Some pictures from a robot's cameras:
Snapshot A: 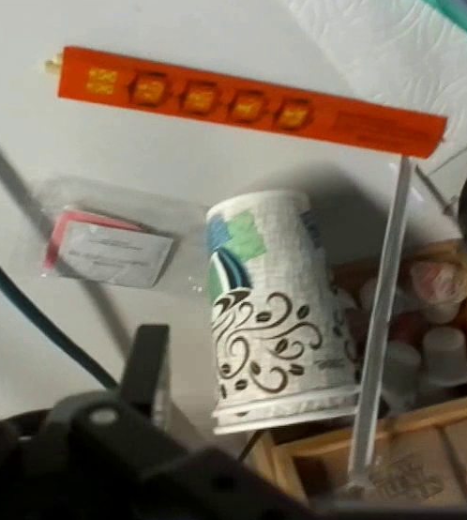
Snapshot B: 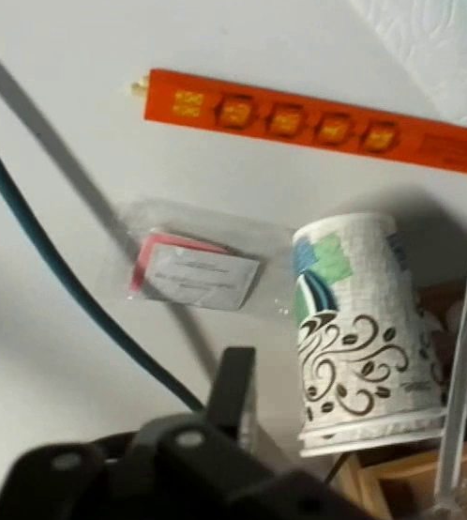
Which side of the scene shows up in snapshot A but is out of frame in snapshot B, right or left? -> Right
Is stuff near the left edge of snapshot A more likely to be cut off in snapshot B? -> No
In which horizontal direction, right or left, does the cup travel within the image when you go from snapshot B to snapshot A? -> Left
